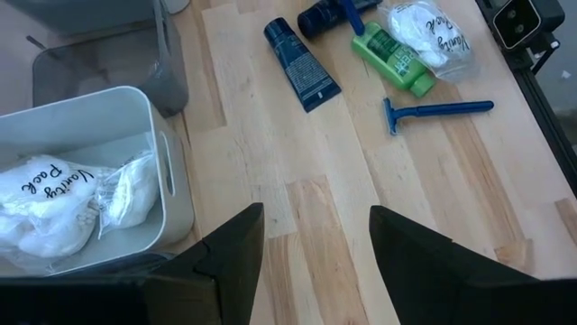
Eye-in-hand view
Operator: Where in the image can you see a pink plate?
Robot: Not in view
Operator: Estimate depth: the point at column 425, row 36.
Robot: 28.9 centimetres
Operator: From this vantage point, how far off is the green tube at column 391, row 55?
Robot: 30.2 centimetres
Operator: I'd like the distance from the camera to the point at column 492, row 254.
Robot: 27.8 centimetres
